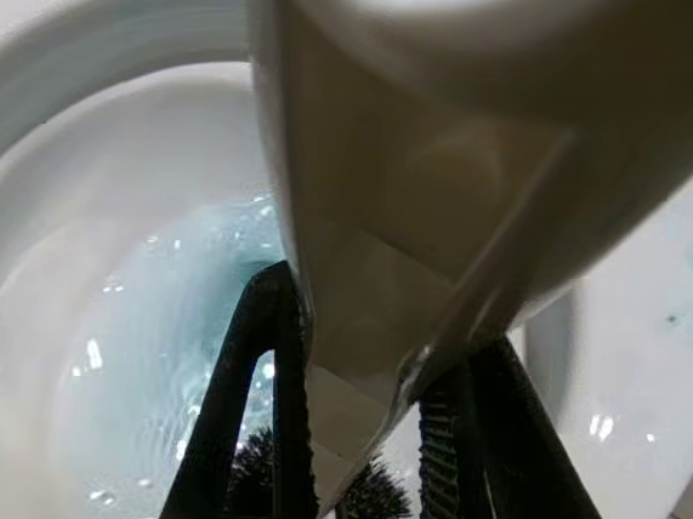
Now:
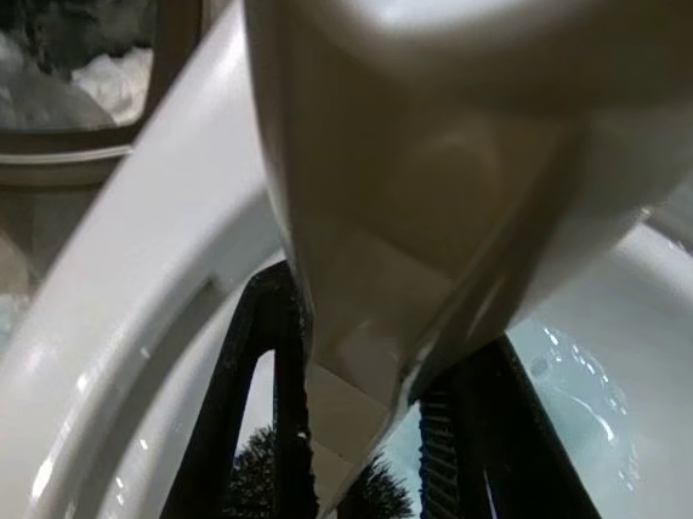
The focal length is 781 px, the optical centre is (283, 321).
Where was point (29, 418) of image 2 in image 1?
out of view
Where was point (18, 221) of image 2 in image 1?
out of view
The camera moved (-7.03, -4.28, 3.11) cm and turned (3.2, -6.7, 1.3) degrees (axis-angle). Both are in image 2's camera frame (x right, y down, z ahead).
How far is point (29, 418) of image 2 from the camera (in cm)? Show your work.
Match in image 1: out of view, so can't triangulate
Depth by eye ≈ 28.4 cm
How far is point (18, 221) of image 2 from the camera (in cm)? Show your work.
Match in image 1: out of view, so can't triangulate
Depth by eye ≈ 54.5 cm
